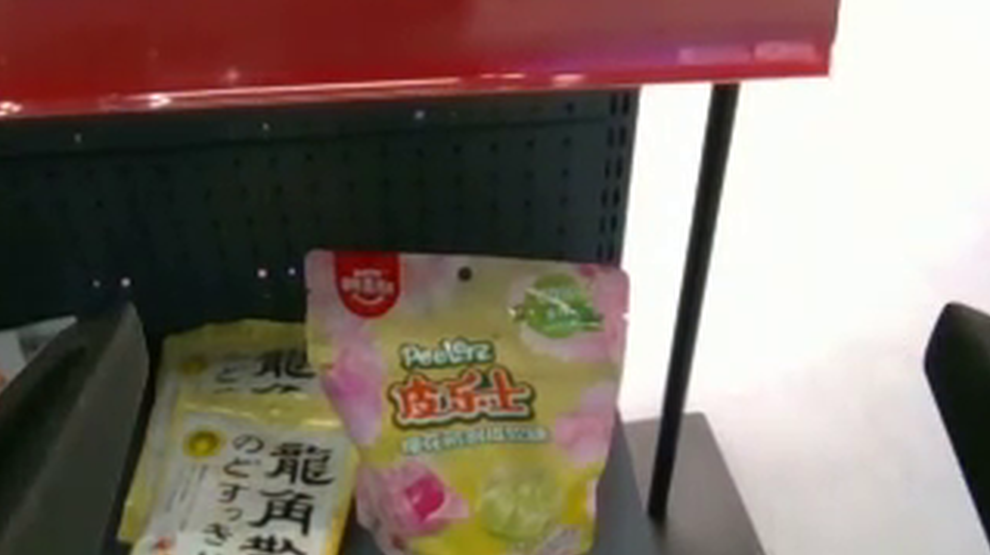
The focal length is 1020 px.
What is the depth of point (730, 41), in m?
0.29
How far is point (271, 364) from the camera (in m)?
0.74
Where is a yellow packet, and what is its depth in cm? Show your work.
Location: (467, 345)
Edges: (340, 414), (613, 424)
Span in the image = √((613 - 340)² + (424 - 414)²) = 273 px
Real span ≈ 15.2 cm
Distance = focal length · real span / span in the image = 1020 · 15.2 / 273 = 56.8 cm
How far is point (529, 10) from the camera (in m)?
0.28
